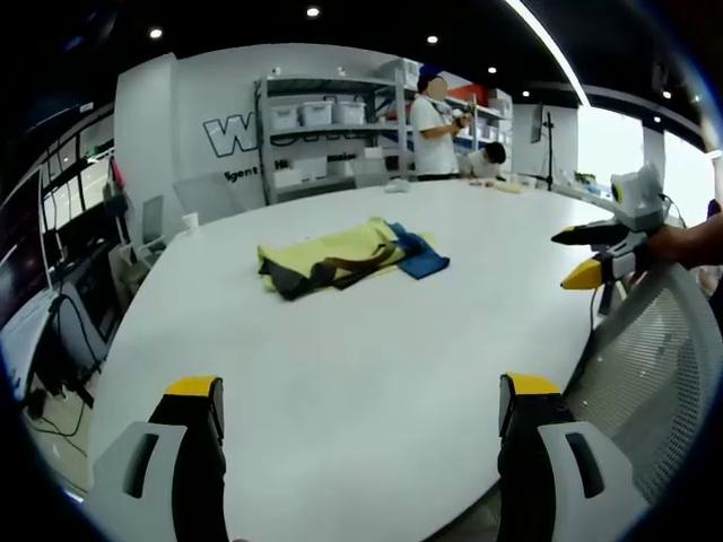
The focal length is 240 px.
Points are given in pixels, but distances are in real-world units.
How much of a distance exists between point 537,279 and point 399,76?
9.315 ft

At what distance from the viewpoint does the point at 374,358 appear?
0.245m

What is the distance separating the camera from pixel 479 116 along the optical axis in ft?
10.863

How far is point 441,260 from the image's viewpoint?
0.430m

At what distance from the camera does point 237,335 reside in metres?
0.279

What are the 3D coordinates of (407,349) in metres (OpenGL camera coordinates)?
(0.045, -0.088, -0.254)

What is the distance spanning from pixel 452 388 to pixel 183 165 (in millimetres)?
2847

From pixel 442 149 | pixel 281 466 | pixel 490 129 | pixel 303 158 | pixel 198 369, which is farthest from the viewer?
pixel 490 129

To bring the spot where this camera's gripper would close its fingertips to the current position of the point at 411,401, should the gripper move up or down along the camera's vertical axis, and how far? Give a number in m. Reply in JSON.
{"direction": "down", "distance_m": 0.069}

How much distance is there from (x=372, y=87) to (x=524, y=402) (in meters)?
3.119

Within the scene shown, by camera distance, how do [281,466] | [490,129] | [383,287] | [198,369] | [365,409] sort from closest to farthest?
[281,466]
[365,409]
[198,369]
[383,287]
[490,129]

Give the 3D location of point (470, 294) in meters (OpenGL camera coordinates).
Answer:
(0.157, -0.036, -0.339)

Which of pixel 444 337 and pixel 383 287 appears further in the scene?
pixel 383 287

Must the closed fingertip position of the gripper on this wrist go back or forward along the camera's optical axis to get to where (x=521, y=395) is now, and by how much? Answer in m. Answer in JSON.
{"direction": "back", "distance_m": 0.051}

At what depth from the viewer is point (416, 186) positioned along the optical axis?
1.271 meters

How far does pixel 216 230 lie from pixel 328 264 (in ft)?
2.128

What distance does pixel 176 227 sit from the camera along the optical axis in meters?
1.936

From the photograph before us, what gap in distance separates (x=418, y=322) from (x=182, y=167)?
276.4cm

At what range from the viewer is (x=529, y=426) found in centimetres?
5.5

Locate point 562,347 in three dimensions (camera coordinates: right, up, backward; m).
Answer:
(0.243, -0.095, -0.213)

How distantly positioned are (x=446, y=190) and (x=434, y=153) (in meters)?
0.620

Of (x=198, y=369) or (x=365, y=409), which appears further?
(x=198, y=369)

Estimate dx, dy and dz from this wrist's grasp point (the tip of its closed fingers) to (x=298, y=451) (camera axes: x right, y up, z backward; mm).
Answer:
(-53, -98, -26)

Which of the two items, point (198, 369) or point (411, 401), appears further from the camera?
point (198, 369)

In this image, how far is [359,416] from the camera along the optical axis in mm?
183

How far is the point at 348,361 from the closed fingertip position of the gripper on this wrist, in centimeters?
12.8

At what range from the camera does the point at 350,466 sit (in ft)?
0.458
